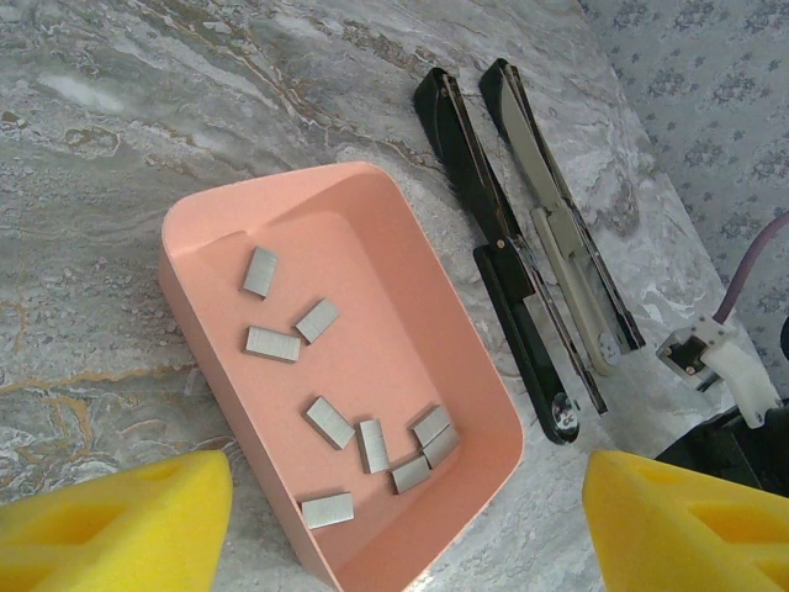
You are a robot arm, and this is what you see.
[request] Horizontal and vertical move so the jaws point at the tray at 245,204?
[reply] left by 75 mm; up by 14 mm
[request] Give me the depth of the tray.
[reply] 224 mm
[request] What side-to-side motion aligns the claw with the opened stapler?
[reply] right by 62 mm
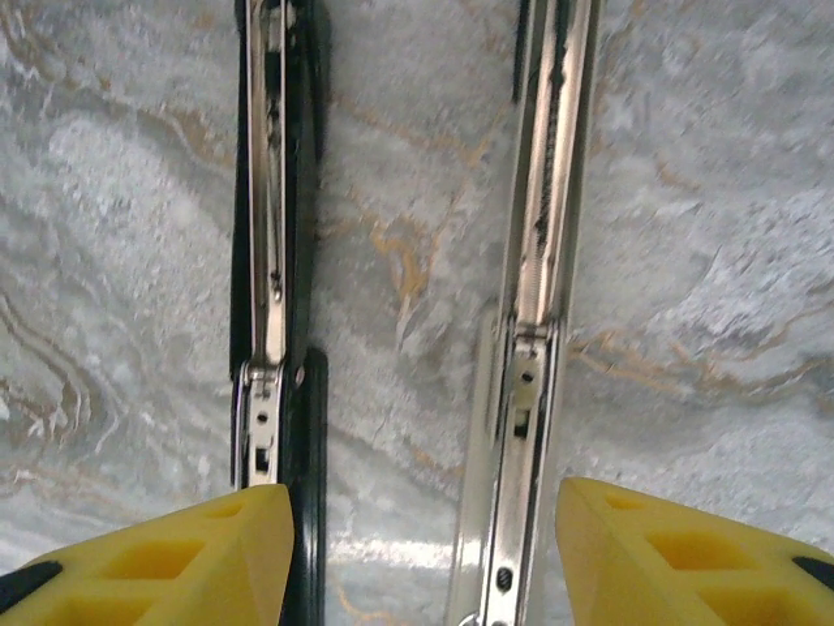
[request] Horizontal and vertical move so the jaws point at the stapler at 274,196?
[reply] left by 50 mm; up by 34 mm
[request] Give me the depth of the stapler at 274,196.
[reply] 172 mm
